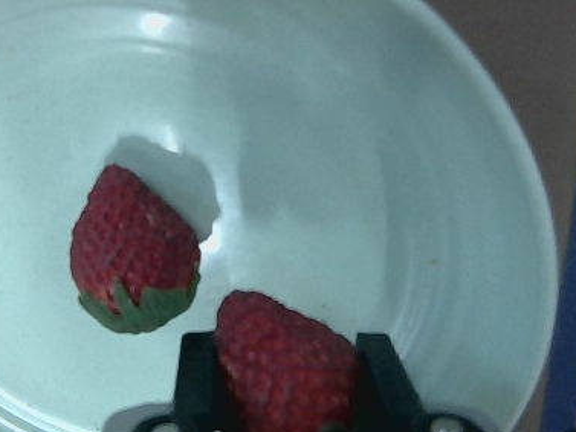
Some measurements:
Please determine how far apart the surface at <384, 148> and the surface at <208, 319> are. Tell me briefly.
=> roughly 0.071 m
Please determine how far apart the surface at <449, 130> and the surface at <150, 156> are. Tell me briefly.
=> roughly 0.071 m
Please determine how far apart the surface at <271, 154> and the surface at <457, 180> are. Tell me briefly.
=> roughly 0.044 m
